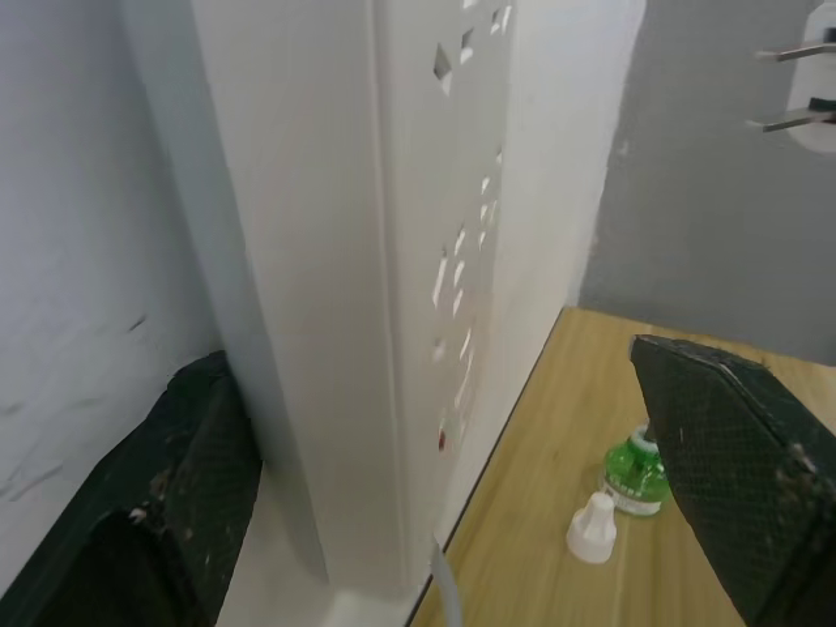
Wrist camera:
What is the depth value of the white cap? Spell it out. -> thirty centimetres
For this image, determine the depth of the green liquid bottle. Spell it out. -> thirty-three centimetres
